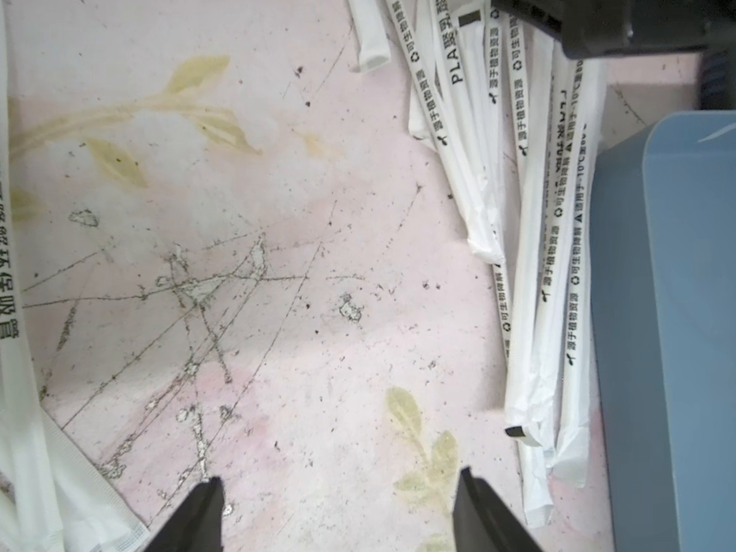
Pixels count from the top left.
Question: The spot at 211,56 further away than the spot at 507,286?
Answer: No.

Question: I'm trying to figure out if the spot at 70,52 or the spot at 690,270 is closer to the camera. Which?
Answer: The closer one is the spot at 70,52.

Question: what's the real distance the spot at 211,56 to the spot at 690,270
Answer: They're about 273 millimetres apart.

Question: Could you figure out which of the spot at 69,50 and the spot at 436,140 is farther away?
Answer: The spot at 436,140 is the farther one.

Question: Depth of the spot at 400,296 from the viewer?
Answer: 198 millimetres.

